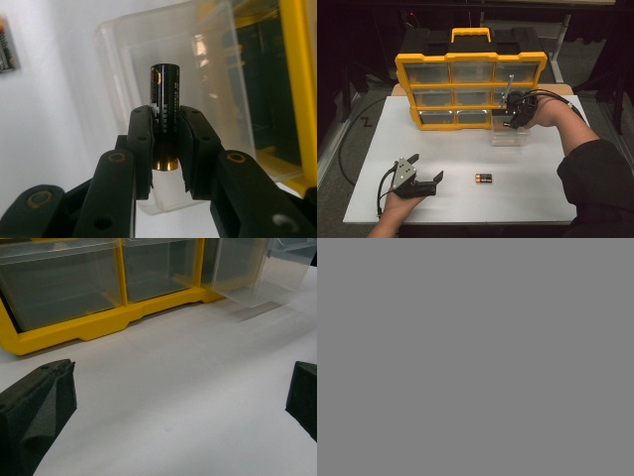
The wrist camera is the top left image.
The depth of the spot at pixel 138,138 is eight centimetres.
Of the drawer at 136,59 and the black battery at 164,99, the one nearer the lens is the black battery.
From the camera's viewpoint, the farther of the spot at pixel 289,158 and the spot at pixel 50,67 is the spot at pixel 50,67.
